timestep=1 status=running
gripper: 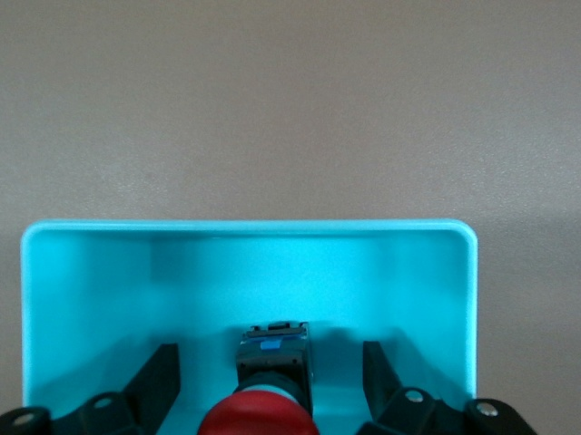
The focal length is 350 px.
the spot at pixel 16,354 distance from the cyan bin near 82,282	0.10 meters
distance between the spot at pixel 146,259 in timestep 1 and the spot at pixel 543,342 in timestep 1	0.21 meters
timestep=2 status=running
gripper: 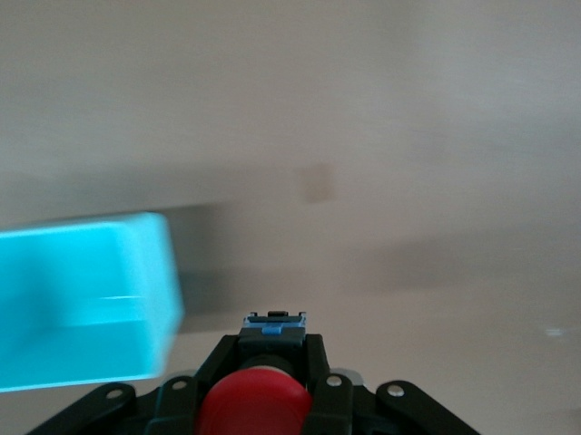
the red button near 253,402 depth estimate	0.11 meters
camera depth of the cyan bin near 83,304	0.30 meters
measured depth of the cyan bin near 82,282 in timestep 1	0.14 meters
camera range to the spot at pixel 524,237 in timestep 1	0.17 meters
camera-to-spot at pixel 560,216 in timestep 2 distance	0.29 meters
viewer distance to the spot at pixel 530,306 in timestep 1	0.17 meters
